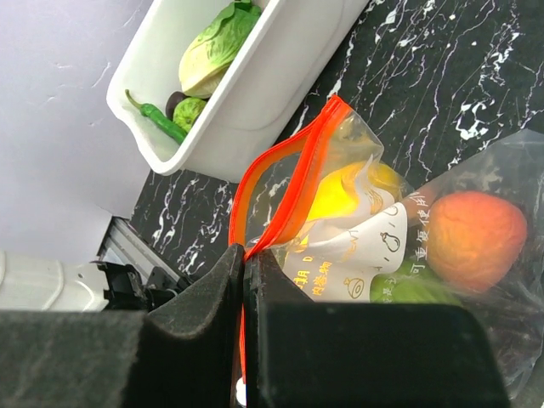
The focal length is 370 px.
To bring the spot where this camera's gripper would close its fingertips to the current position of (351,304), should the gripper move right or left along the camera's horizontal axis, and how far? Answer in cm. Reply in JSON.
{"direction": "right", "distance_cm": 1.8}

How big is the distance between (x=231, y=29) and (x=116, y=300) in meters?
0.42

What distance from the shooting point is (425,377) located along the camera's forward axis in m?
0.03

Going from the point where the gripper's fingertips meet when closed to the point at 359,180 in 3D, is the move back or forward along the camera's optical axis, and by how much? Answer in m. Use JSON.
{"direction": "forward", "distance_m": 0.023}

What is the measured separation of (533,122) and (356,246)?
27.8 cm

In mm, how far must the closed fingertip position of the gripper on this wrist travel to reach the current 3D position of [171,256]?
526

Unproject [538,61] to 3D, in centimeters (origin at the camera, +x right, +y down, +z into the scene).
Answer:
(25.1, -13.4, 34.9)

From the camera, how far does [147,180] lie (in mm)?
760

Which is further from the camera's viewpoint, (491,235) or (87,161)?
(87,161)

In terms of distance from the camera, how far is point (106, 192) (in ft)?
2.54

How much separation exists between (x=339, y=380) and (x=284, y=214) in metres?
0.11

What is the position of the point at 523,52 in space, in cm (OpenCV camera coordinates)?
(24.4, -14.8, 36.0)

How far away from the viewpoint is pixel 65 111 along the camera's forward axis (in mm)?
673

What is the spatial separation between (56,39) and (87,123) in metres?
0.15

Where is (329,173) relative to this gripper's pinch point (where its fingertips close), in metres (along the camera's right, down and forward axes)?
(0.036, -0.032, 0.016)

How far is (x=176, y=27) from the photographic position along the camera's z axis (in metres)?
0.63

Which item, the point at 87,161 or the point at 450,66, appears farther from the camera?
the point at 87,161

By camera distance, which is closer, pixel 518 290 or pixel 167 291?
pixel 518 290

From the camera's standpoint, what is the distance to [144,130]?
54.3cm

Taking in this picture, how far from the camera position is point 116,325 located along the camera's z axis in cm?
3.5

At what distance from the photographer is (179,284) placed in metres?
0.60

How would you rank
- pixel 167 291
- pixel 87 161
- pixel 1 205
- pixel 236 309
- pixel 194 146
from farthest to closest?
1. pixel 87 161
2. pixel 1 205
3. pixel 167 291
4. pixel 194 146
5. pixel 236 309

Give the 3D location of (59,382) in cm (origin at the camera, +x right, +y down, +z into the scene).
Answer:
(-1.8, 1.5, 3.0)

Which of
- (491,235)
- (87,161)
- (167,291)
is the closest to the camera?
(491,235)

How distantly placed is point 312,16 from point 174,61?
0.30 metres

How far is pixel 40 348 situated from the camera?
0.03 m

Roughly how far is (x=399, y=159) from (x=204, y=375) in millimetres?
393
